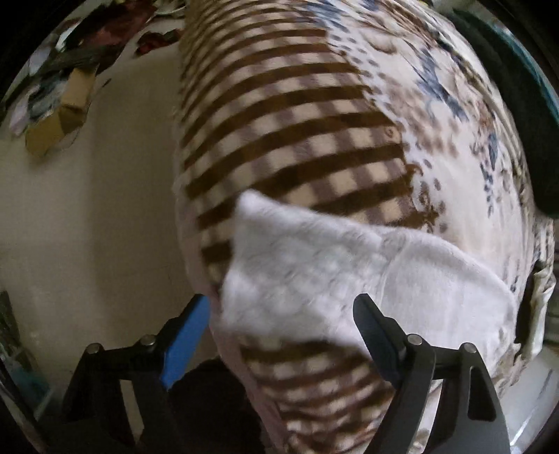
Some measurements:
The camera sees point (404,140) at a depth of 6 inches.
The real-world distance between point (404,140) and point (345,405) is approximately 10 inches.
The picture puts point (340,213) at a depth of 6 inches.
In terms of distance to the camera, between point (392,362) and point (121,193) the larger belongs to point (121,193).
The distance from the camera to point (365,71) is 6 inches.
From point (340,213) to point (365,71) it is 6 inches.
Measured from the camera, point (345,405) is 6 inches away.
